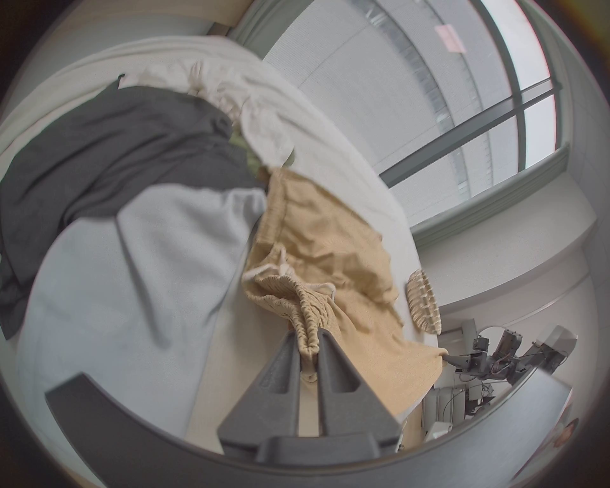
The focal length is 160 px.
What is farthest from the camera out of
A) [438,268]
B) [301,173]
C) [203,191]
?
[438,268]

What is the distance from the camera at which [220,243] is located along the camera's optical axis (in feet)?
0.533

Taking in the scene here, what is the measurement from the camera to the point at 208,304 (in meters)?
0.137

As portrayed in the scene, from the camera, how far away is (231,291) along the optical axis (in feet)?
0.547

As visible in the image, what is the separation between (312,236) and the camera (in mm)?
230

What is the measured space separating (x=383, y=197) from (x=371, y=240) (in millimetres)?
631

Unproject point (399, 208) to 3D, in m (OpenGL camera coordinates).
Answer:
(0.823, 0.303, -1.283)

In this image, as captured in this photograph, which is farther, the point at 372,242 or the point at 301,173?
the point at 372,242

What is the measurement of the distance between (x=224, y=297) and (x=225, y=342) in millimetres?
46

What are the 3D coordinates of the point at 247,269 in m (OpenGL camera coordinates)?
(-0.065, -0.029, -0.178)

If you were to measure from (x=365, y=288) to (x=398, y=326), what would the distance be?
0.684ft

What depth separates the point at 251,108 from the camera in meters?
0.245

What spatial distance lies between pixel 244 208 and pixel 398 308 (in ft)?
1.698

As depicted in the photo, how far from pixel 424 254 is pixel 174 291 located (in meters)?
2.222

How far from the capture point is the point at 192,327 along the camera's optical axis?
0.385 ft

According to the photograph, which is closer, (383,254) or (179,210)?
(179,210)

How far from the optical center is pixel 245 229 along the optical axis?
188 mm

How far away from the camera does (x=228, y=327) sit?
148 millimetres

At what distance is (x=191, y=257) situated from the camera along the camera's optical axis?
0.133m

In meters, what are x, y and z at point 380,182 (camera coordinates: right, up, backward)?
(0.556, 0.448, -1.091)

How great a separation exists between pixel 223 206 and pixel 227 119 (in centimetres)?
14.7

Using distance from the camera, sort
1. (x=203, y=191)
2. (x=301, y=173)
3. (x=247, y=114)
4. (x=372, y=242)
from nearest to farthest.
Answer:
(x=203, y=191) < (x=247, y=114) < (x=301, y=173) < (x=372, y=242)

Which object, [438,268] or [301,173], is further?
[438,268]
